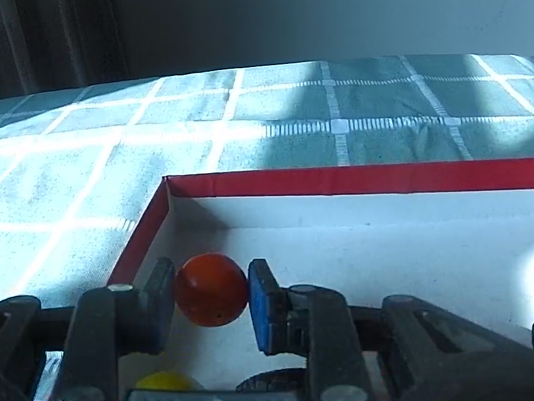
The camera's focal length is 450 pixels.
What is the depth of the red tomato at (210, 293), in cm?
14.0
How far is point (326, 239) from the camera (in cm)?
22.7
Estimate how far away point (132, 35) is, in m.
1.177
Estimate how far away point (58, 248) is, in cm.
25.8
